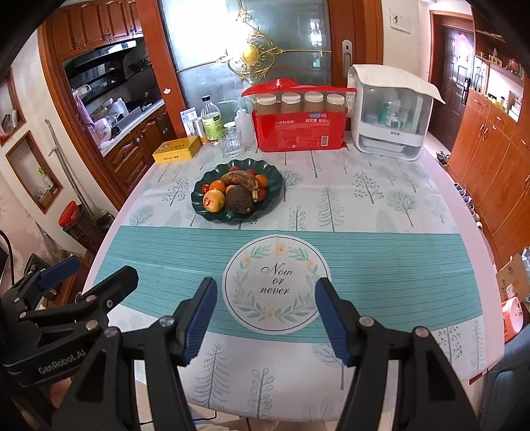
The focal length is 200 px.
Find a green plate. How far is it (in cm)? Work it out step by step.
Location: (225, 216)
Edge pixels: (192, 206), (281, 174)
Span in the image = sqrt((281 - 192)^2 + (206 - 174)^2) = 95 px
True span ≈ 24.4 cm
Distance = focal length * true span / span in the image = 200 * 24.4 / 95 = 51.4 cm
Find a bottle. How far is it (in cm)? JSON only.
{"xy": [210, 114], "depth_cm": 64.4}
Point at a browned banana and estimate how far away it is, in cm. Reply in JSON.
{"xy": [243, 178], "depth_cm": 46.3}
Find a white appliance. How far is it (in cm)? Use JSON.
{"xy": [391, 108], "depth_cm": 45.1}
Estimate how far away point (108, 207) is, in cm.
125.0
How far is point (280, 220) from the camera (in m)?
0.455
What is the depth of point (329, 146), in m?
0.605
